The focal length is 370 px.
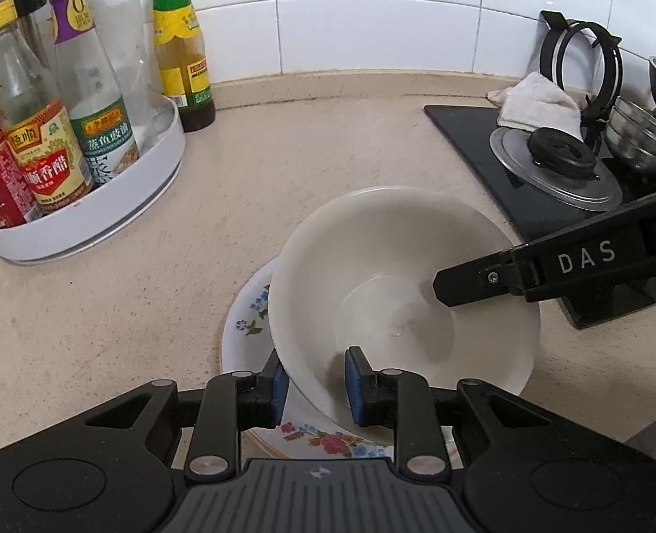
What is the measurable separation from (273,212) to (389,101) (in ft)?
1.022

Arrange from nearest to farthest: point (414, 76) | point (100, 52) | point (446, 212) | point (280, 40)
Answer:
point (446, 212), point (100, 52), point (280, 40), point (414, 76)

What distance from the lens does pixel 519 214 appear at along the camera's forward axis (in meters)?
0.341

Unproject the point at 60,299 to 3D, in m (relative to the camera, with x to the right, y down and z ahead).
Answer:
(-0.250, 0.031, 0.277)

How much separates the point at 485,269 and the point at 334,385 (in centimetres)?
7.7

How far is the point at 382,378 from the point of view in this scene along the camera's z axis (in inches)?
4.31

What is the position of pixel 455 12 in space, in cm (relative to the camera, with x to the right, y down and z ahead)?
(20.7, -40.7, 46.1)

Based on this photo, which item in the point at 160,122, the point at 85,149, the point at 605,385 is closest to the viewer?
the point at 605,385

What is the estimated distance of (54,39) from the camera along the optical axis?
0.685ft

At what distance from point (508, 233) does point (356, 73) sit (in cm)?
35.3

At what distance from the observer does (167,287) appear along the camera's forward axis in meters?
0.288

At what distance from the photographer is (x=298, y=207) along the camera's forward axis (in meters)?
0.356

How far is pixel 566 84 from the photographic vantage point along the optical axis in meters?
0.565

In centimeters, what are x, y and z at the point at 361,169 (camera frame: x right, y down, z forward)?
(3.7, -10.8, 40.0)

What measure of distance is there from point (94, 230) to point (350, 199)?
27.8cm

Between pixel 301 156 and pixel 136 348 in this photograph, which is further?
pixel 301 156

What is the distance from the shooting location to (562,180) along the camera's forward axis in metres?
0.376

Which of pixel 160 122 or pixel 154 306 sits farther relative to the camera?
pixel 160 122

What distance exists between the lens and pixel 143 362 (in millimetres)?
240

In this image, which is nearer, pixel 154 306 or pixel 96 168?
pixel 154 306

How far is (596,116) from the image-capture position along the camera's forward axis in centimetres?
53.3

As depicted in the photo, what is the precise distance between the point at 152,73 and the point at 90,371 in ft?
1.370

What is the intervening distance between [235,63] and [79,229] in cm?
34.8
